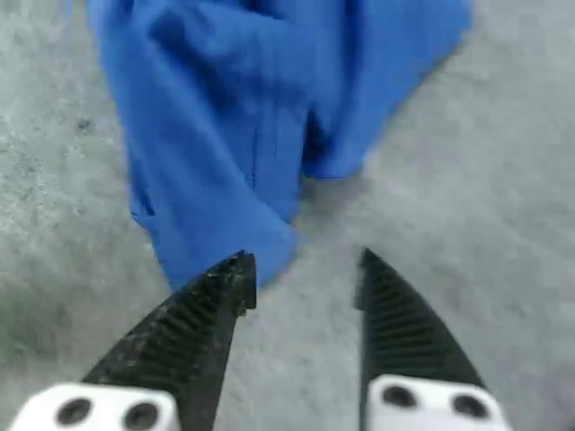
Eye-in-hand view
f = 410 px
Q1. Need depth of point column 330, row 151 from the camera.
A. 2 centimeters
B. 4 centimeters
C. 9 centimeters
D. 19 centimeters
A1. D.

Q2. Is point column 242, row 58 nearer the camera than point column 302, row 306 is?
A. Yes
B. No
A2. A.

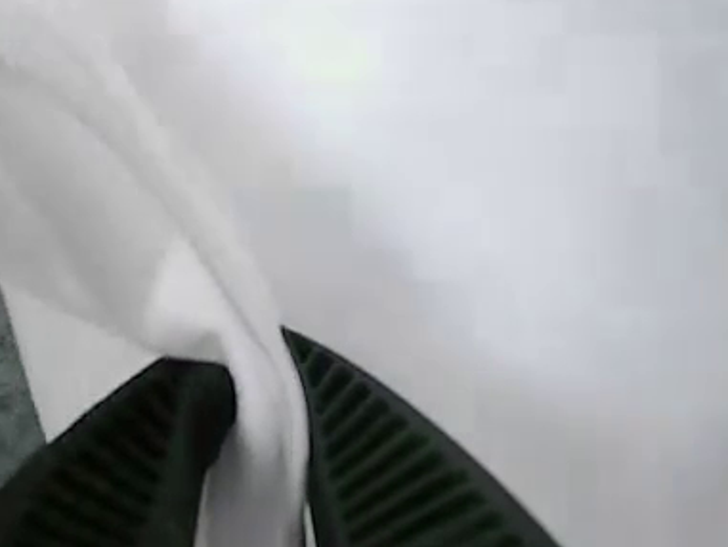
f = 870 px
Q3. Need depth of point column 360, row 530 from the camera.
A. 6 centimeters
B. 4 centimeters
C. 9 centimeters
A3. C.

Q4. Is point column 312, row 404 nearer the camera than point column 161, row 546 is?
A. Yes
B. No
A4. B.

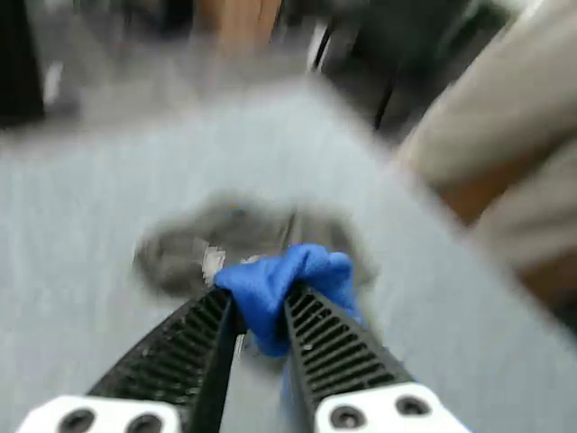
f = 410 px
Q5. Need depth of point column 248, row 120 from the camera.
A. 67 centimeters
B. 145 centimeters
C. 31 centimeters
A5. A.

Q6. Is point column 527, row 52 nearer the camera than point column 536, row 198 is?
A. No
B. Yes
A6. B.

